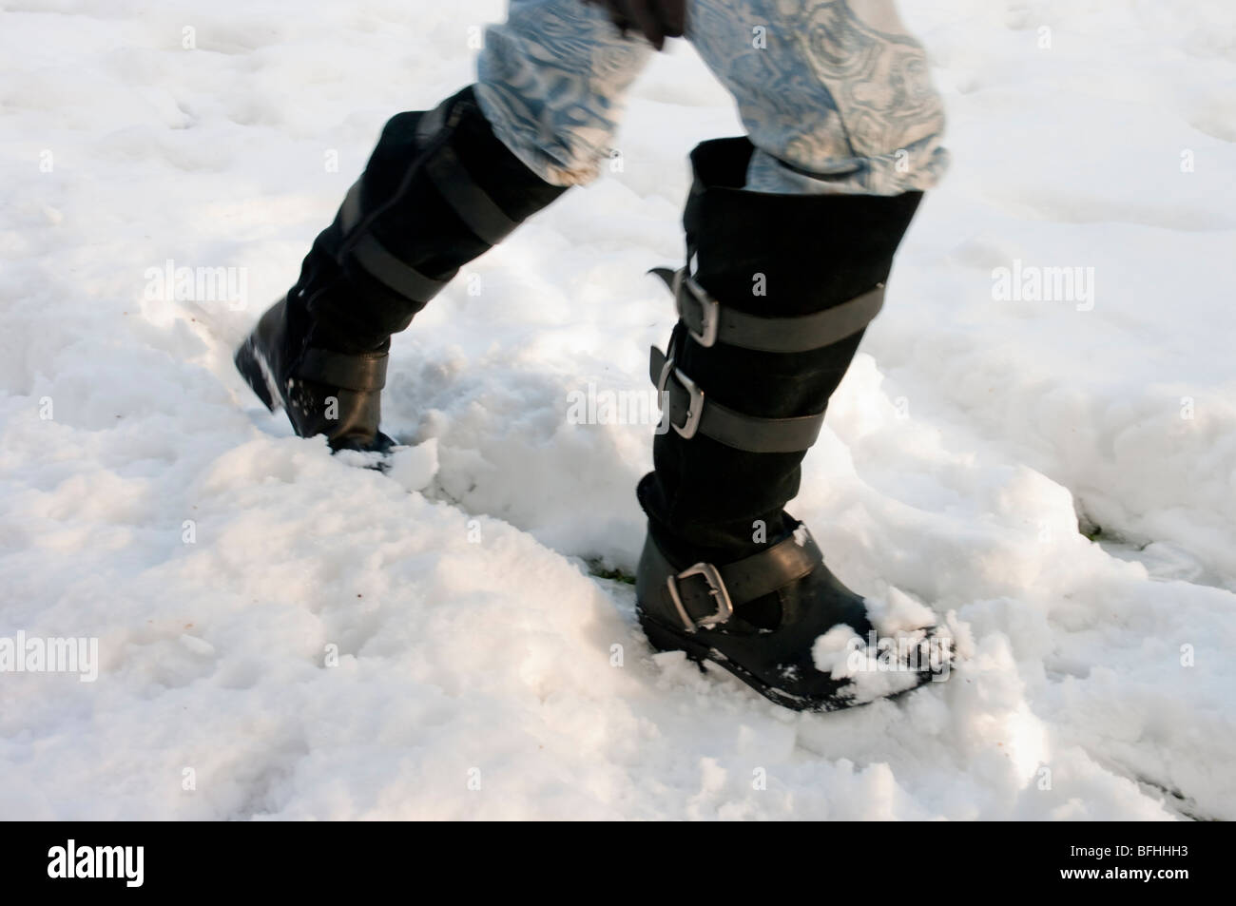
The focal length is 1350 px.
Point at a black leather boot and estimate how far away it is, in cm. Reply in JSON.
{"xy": [755, 425], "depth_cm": 93.4}
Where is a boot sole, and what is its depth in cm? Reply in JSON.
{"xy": [740, 671], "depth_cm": 103.3}
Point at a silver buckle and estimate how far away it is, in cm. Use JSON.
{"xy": [691, 406], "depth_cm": 94.9}
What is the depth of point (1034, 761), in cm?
95.3
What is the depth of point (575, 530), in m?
1.20
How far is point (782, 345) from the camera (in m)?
0.90
